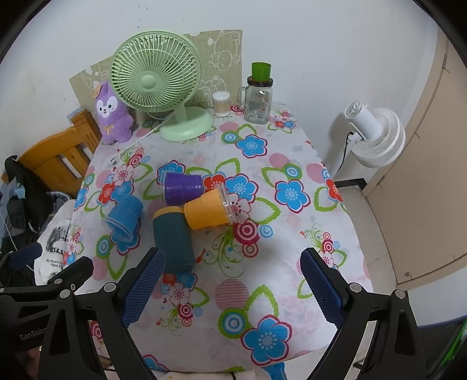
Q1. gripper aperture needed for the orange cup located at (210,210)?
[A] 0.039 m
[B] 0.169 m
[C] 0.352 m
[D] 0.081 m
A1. D

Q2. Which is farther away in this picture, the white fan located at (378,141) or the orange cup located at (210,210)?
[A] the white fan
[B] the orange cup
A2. A

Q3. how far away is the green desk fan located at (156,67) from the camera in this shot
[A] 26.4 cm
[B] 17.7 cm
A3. A

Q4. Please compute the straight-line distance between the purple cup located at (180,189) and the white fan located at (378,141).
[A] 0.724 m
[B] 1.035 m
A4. A

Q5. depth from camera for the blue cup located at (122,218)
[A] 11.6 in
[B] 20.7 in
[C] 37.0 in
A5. A

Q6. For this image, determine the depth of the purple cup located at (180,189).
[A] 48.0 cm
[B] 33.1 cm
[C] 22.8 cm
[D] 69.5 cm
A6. B

